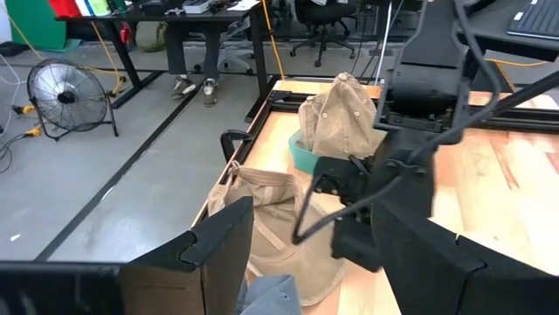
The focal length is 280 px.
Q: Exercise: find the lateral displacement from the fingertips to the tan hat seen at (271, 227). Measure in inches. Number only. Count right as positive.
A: -1.2
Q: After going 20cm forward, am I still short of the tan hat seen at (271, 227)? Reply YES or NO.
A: YES
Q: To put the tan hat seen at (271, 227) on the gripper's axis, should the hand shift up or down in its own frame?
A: down
